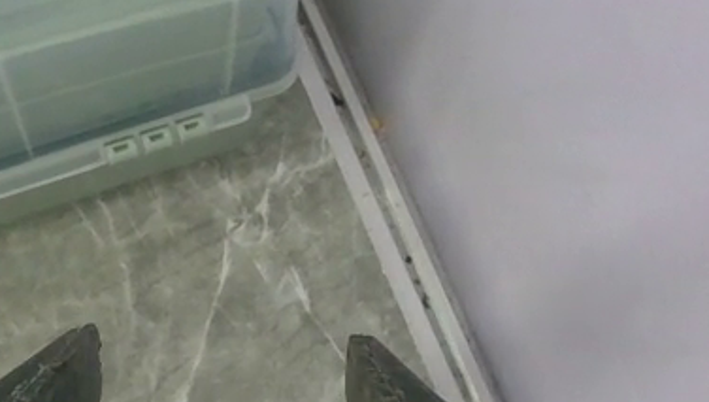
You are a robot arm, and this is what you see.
The scene depth at the spot at pixel (180, 21) is 376 millimetres.
Checking the spot at pixel (427, 291) against the spot at pixel (191, 131), the one with less depth is the spot at pixel (191, 131).
Along the camera's viewing axis, the spot at pixel (594, 38) is 394 millimetres out.
The spot at pixel (549, 44) and the spot at pixel (594, 38) sit about 33 millimetres from each other.
The distance between the lens and the spot at pixel (547, 151) is 453 millimetres.
